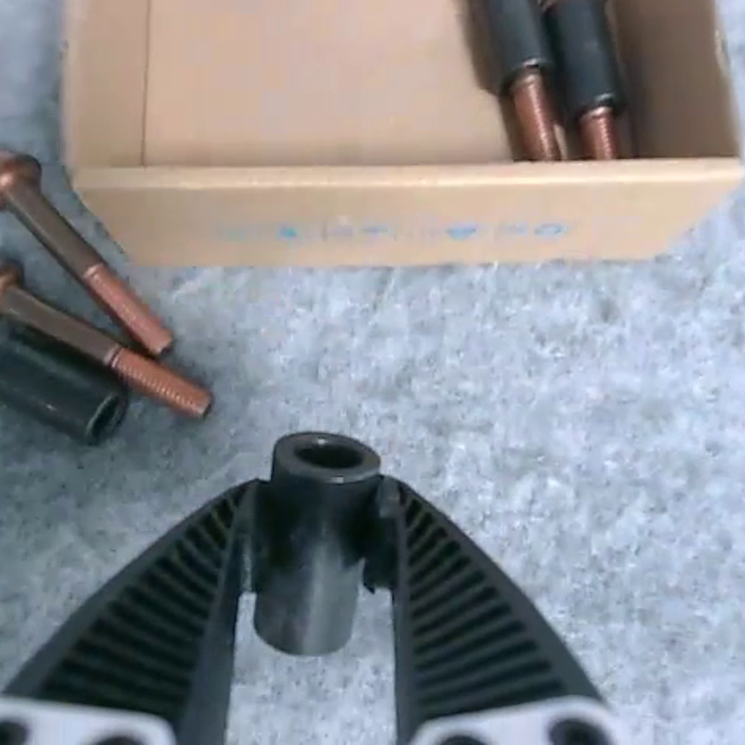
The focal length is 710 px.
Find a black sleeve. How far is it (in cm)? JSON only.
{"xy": [314, 548], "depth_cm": 11.8}
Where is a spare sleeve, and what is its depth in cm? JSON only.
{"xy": [55, 391], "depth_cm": 18.4}
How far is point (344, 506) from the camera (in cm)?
11.7
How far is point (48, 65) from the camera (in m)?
0.22
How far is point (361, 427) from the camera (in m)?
0.20
